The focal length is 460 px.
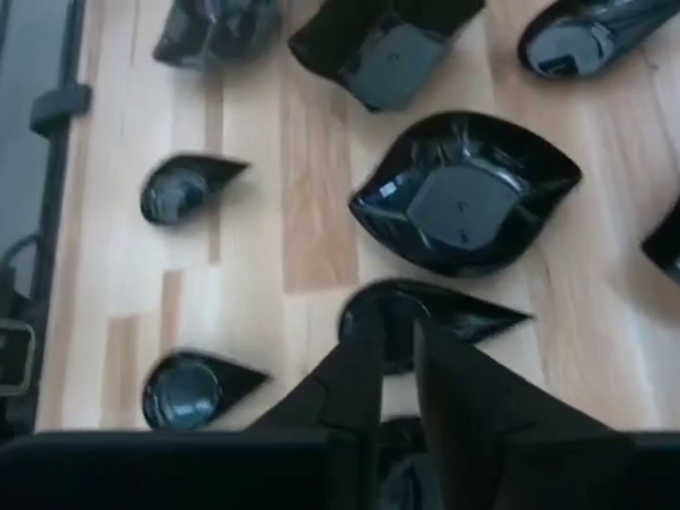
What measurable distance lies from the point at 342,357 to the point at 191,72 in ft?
1.041

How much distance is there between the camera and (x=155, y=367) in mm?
277

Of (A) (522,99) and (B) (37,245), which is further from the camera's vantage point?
(B) (37,245)

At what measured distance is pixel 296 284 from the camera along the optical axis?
0.269m

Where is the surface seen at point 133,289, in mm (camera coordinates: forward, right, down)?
(308, -137, 23)

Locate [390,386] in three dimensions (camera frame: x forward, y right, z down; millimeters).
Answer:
(237, 26, 68)

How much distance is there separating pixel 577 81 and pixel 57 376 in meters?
0.370

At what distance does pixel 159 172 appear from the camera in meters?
0.310

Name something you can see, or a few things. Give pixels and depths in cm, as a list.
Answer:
- leaf-shaped plate (466, 194): 21.8 cm

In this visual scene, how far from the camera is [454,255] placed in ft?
0.705

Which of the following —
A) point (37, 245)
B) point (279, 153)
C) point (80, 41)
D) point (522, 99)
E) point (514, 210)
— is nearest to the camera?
point (514, 210)

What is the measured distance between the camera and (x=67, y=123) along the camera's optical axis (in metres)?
0.371

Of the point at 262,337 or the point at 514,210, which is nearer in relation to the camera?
the point at 514,210

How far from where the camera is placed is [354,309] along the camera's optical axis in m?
0.243

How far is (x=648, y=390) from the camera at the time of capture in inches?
7.76

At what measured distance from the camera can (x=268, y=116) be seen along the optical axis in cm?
30.6

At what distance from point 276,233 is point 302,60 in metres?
0.101

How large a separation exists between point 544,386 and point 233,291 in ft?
0.595
